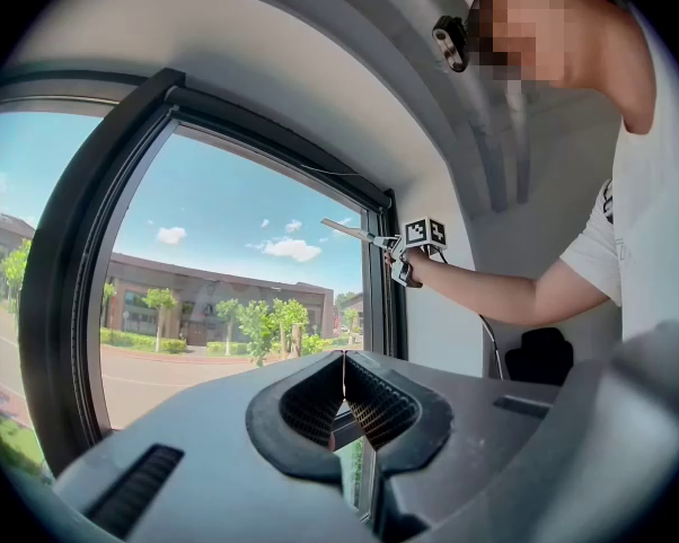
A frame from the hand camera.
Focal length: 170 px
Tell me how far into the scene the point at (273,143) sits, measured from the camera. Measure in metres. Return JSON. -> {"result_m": 0.385}
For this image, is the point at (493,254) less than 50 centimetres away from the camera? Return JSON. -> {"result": false}
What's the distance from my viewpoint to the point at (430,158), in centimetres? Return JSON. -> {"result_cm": 53.4}
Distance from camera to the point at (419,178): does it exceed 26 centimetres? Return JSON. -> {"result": true}
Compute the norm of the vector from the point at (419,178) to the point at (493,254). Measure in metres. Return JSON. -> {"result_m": 1.090}
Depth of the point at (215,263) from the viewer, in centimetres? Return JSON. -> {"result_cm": 35.5}
